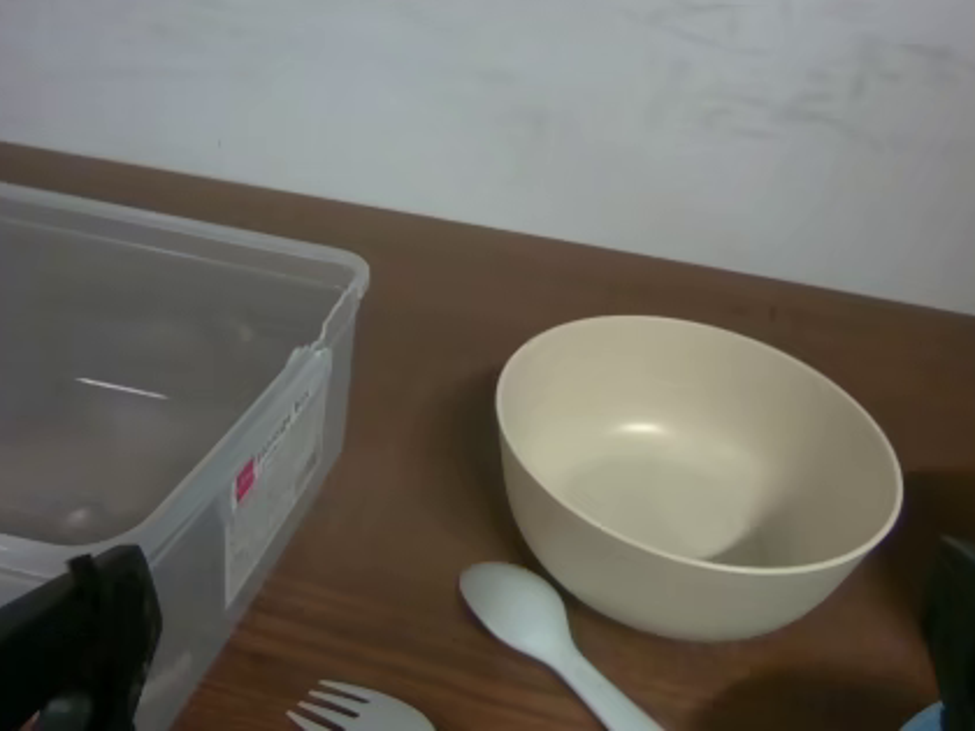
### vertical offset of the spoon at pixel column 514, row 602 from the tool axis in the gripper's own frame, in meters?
It's 0.154 m down in the gripper's frame.

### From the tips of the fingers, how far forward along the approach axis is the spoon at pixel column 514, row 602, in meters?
Around 0.148 m forward.

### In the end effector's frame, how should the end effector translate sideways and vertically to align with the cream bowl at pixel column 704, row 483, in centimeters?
It's 9.0 cm right and 16.4 cm down.

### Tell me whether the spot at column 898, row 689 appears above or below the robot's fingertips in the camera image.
In the camera image, the spot at column 898, row 689 is below the robot's fingertips.

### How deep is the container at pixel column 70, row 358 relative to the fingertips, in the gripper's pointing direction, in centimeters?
Something like 26.2 cm.

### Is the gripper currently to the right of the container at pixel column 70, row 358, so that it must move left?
Yes.

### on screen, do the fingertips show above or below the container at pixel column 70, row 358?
In the photo, the fingertips are below the container at pixel column 70, row 358.

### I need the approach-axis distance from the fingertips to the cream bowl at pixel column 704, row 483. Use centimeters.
About 23.5 cm, forward only.

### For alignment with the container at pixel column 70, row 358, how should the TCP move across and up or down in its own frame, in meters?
You'd move 0.230 m left and 0.109 m down.

